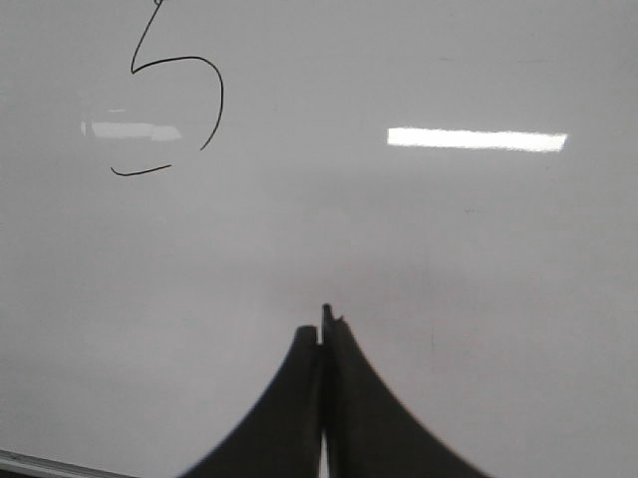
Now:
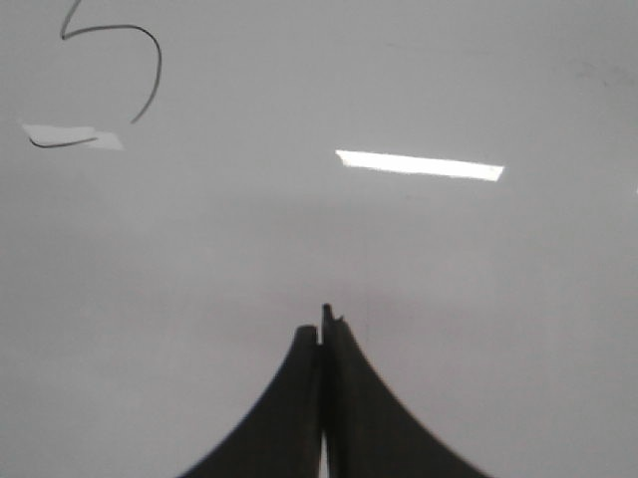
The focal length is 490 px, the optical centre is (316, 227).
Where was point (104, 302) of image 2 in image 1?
[188, 314]
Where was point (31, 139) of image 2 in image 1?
[114, 171]
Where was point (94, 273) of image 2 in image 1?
[178, 288]
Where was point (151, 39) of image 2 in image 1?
[213, 69]
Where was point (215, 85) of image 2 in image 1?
[276, 108]
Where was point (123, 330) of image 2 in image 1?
[207, 339]
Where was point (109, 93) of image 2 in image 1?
[179, 122]
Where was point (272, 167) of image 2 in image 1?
[334, 184]
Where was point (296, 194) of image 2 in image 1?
[358, 208]
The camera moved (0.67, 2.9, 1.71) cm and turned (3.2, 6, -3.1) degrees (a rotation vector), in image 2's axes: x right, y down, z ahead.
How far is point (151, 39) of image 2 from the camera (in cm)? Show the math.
Same point in image 1: (213, 69)
Lens distortion: small
With the camera's turn undone = (213, 69) rotated by (-3.2, -6, 3.1) degrees = (168, 88)
Disparity in y = 88 - 39 = 49 px
Pixels from centre = 88 - 227 = -139 px
Depth = (focal length * move down - pixels from centre * move ahead) / disparity = (490 * 2.9 - (-139) * 1.71) / 49 = (1421 - (-237.69)) / 49 = 1658.69 / 49 = 33.9 cm
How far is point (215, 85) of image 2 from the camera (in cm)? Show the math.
Same point in image 1: (276, 108)
Lens distortion: small
With the camera's turn undone = (276, 108) rotated by (-3.2, -6, 3.1) degrees = (230, 132)
Disparity in y = 132 - 85 = 47 px
Pixels from centre = 132 - 227 = -95 px
Depth = (focal length * move down - pixels from centre * move ahead) / disparity = (490 * 2.9 - (-95) * 1.71) / 47 = (1421 - (-162.45)) / 47 = 1583.45 / 47 = 33.7 cm
